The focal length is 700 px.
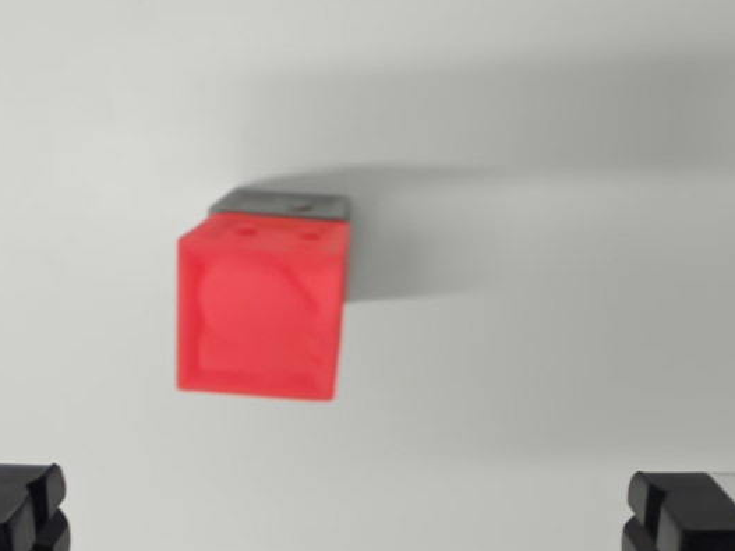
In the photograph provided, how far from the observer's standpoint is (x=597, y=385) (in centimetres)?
35.4

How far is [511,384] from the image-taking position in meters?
0.354

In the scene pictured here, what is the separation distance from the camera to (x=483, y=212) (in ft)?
1.093

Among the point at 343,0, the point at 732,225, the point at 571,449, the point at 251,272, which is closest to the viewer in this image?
the point at 251,272

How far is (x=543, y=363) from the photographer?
0.351 meters

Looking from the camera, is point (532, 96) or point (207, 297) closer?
point (207, 297)

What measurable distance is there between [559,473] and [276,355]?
0.196 m

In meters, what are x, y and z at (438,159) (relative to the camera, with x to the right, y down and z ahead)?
(0.033, -0.053, 0.327)

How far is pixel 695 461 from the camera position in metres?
0.362

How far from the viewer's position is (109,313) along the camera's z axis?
34.7 cm

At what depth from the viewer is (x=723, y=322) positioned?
1.130 feet

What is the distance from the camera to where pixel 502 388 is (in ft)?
1.164

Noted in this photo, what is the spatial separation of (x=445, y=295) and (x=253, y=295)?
0.431 feet

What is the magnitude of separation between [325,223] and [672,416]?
0.682 feet

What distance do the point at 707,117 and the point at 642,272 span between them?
0.074 metres

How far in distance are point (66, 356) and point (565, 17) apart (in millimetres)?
284

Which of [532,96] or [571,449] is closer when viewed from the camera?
[532,96]

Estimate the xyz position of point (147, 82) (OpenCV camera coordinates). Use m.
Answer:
(-0.099, -0.086, 0.321)

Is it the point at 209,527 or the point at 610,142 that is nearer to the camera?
the point at 610,142

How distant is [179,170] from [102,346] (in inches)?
3.85

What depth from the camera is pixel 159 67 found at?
31.9cm

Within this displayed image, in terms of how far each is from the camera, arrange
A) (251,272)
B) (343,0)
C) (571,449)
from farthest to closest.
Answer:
(571,449) → (343,0) → (251,272)

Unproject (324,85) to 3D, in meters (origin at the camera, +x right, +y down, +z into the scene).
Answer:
(-0.019, -0.085, 0.320)
